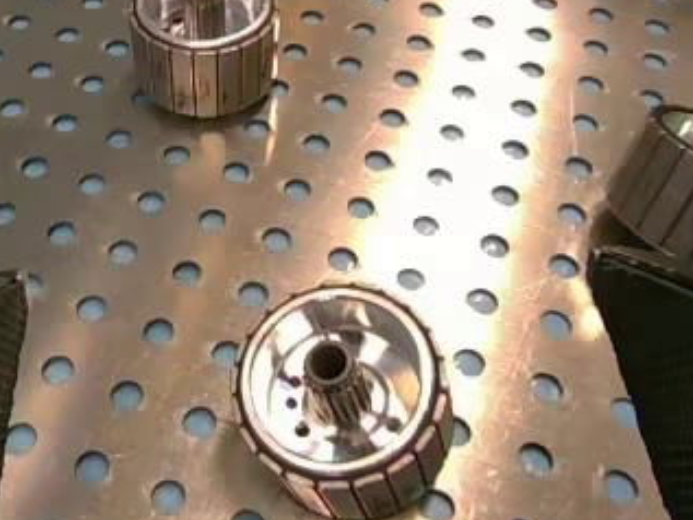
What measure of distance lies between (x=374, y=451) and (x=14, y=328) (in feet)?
0.27

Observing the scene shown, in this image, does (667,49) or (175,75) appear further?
(667,49)

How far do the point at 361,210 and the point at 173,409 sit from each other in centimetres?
6.9

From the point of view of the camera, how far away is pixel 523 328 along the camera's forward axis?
0.653 feet

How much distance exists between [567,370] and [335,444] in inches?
2.30

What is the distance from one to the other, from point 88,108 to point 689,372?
176 mm

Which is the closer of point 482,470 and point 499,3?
point 482,470

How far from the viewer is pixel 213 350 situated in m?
0.19

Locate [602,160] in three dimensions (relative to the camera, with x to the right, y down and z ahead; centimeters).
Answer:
(6.5, -2.6, 22.9)

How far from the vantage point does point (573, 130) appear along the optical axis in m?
0.23

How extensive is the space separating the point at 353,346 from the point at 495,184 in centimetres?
7.2

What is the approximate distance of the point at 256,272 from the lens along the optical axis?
7.90 inches

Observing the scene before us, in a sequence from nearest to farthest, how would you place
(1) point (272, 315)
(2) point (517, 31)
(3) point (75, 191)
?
(1) point (272, 315), (3) point (75, 191), (2) point (517, 31)

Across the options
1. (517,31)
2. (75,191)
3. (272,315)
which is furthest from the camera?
(517,31)

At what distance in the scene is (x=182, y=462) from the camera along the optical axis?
0.17m

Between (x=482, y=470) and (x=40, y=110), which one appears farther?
(x=40, y=110)

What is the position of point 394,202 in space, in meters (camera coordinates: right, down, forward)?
(0.011, -0.015, 0.216)

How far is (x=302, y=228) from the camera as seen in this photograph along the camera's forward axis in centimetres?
20.9

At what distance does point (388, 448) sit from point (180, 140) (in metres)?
0.10

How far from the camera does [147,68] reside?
21.6 cm

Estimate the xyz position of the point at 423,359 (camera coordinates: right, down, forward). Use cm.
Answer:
(1.4, 1.8, 17.0)

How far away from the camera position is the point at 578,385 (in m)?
0.19

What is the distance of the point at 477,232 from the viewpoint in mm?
213
